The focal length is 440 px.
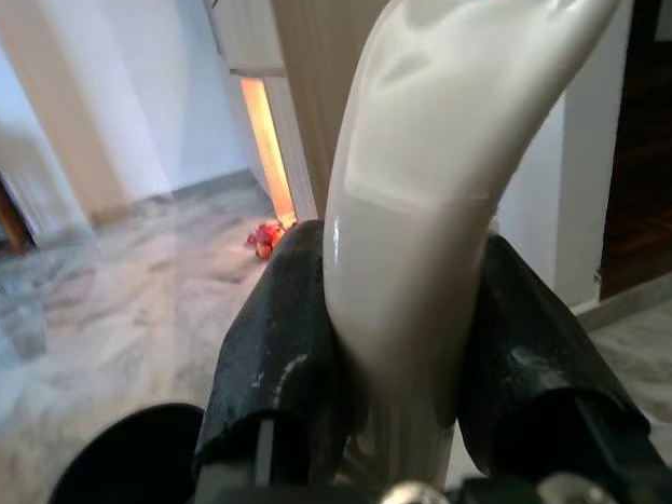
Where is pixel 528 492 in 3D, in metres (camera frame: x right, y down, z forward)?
(0.038, 0.048, 0.088)

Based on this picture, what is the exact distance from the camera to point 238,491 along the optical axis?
0.325ft

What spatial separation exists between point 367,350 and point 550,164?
99.8cm

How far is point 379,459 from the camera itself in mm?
75

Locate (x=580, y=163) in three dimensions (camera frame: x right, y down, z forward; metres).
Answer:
(0.519, -0.188, 0.917)

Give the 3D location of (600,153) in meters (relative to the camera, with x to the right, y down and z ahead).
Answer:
(0.564, -0.210, 0.921)

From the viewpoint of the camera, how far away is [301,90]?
1081 mm

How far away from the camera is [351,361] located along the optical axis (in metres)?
0.07

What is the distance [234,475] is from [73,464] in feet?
2.99

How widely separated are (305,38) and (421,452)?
1.11 meters

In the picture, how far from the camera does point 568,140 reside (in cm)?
88.6

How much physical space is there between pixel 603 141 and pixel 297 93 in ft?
2.31

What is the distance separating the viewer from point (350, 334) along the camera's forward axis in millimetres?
65

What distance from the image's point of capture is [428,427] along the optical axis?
71 millimetres

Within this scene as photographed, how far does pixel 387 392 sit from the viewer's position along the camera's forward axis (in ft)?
0.22

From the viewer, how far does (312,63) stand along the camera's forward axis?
1060 mm
